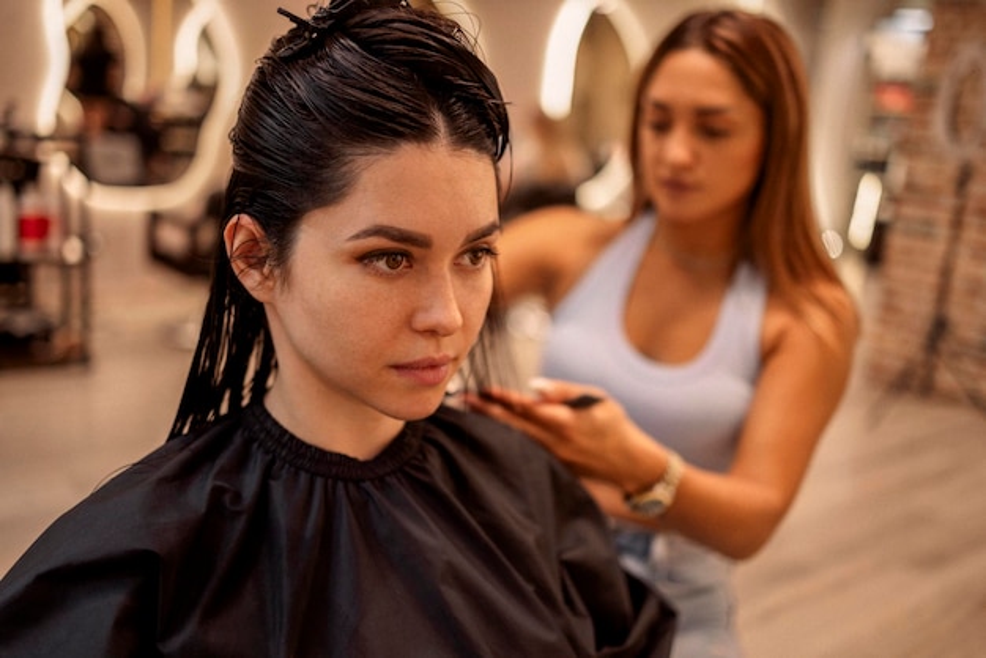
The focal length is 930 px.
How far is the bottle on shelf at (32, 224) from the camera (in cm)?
324.8
